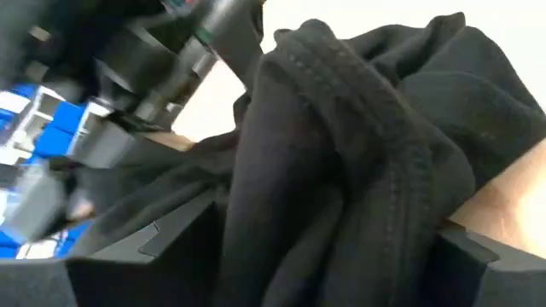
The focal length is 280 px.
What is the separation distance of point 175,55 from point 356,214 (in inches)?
3.98

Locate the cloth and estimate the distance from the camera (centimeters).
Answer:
(358, 170), 7.5 centimeters

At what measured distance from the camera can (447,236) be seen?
71 millimetres

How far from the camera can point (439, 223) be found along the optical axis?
7.6 cm

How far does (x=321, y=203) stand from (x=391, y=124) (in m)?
0.03

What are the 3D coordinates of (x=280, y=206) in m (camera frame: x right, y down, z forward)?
(0.002, 0.014, 0.078)

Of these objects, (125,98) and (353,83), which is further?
(125,98)

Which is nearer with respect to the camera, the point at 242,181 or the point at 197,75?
the point at 242,181

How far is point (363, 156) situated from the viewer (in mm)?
74

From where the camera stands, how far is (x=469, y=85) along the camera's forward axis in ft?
0.32

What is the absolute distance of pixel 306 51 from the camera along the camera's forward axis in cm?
7.1

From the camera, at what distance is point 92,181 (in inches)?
4.42

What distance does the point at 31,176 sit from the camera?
4.34 inches

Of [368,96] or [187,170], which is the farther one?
[187,170]

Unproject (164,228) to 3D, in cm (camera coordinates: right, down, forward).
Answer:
(-2.8, 1.9, 7.1)

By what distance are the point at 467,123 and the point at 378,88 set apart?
46 mm

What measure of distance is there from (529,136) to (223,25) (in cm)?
12.5

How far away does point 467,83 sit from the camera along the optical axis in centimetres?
9.7
